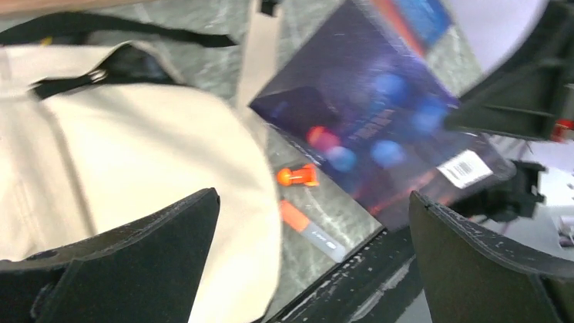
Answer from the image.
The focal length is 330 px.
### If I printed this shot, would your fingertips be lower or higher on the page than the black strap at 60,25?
Lower.

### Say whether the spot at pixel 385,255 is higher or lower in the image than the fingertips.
Lower.

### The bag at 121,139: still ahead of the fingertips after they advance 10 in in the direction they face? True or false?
False.

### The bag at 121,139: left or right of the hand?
Left.

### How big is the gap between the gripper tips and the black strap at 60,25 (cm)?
35.8 cm.

